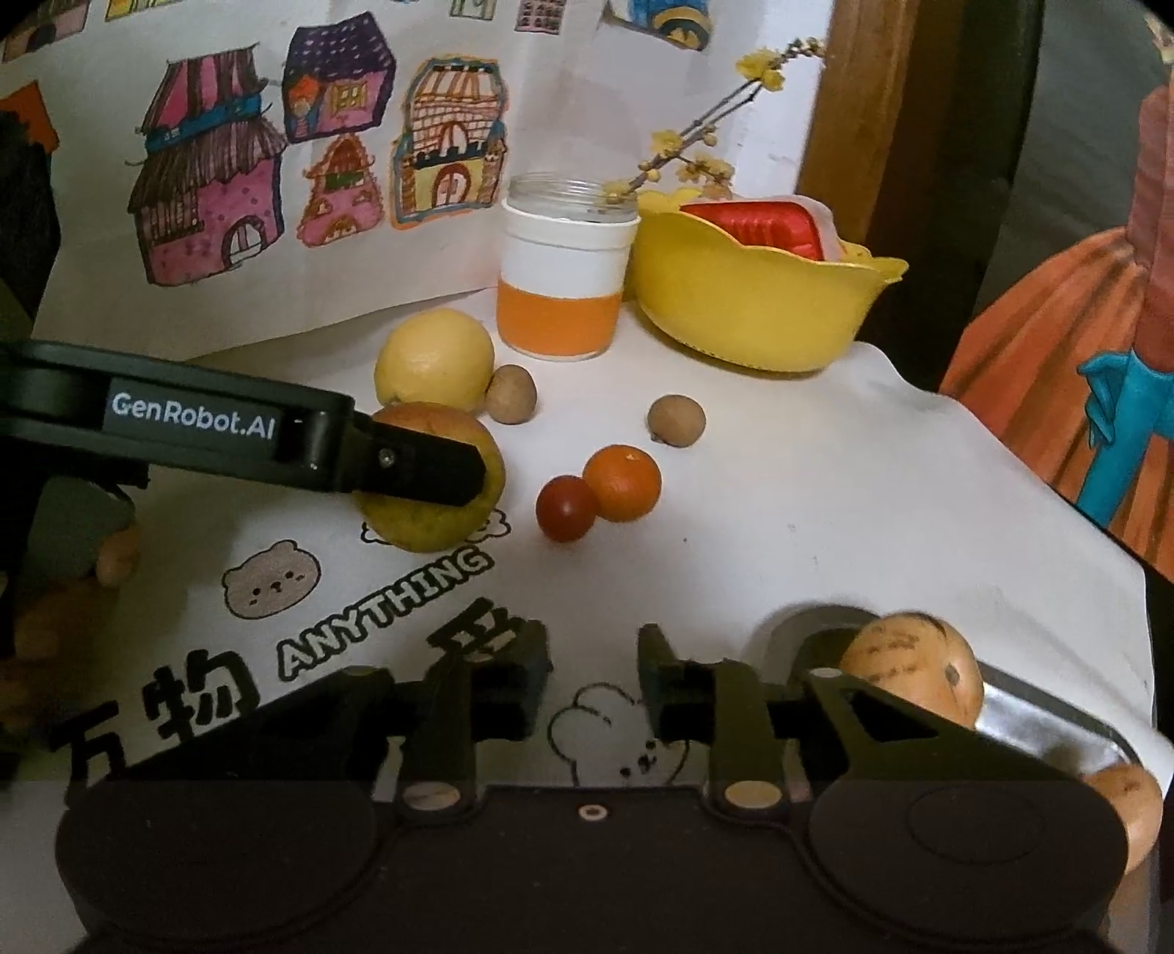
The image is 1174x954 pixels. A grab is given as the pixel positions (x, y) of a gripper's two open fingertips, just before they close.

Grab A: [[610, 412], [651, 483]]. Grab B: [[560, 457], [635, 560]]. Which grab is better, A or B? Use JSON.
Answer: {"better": "B", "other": "finger_hits_object"}

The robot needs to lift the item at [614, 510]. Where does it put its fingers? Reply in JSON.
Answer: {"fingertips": [[567, 468], [624, 545]]}

